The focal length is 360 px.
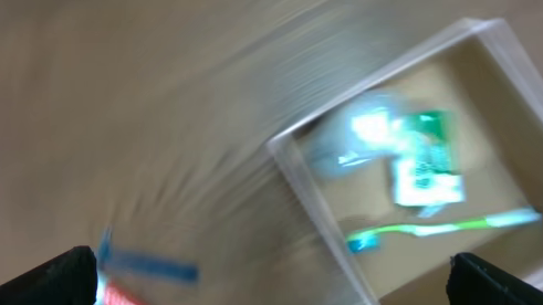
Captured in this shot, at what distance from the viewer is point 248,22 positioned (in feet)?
1.33

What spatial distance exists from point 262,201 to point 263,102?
0.11 meters

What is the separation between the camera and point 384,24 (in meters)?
0.38

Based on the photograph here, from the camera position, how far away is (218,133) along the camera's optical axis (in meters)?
0.40

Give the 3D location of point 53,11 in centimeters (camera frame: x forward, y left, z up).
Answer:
(43.7, 27.0, 17.4)

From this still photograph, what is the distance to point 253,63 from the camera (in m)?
0.40

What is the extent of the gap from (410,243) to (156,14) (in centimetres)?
38.3

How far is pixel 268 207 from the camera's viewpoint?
1.283 feet

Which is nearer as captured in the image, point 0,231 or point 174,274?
point 174,274

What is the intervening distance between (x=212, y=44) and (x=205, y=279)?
262 mm

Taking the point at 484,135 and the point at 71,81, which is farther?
the point at 71,81

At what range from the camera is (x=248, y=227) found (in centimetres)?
39.3

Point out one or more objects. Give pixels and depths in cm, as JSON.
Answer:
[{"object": "toothbrush", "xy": [440, 228], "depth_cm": 36.4}, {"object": "box", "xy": [301, 177], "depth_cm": 38.7}, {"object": "packet", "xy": [424, 159], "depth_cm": 36.0}]

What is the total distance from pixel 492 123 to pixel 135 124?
389 millimetres

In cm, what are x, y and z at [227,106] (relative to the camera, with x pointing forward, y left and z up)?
(40.3, 5.0, 5.2)

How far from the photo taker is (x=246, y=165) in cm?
39.7

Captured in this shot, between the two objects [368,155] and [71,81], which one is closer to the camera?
[368,155]

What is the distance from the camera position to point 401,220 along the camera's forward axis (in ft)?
1.21
